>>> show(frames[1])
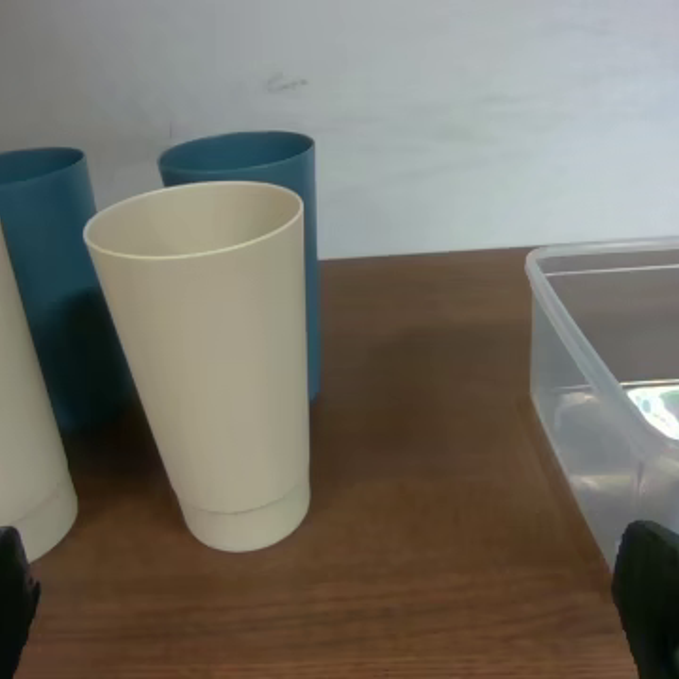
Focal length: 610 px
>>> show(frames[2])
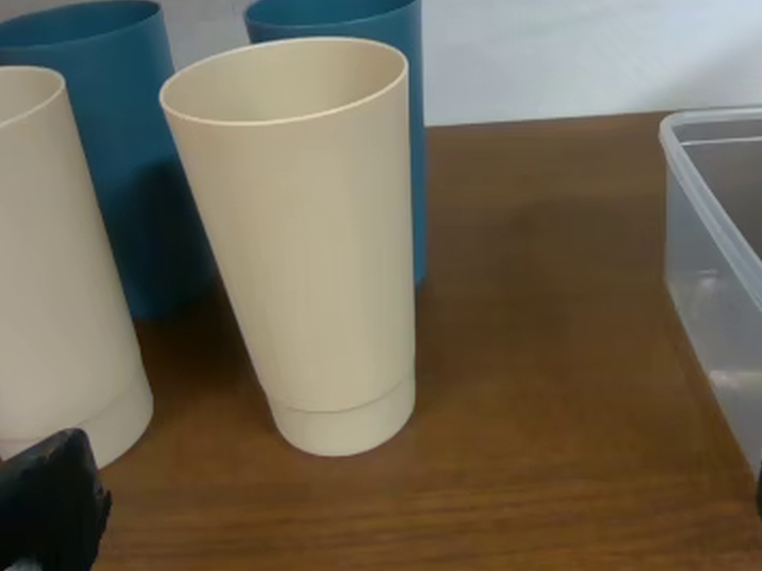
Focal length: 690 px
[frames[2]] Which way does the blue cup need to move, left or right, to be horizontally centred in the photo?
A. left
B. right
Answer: B.
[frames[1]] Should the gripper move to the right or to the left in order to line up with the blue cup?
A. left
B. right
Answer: A.
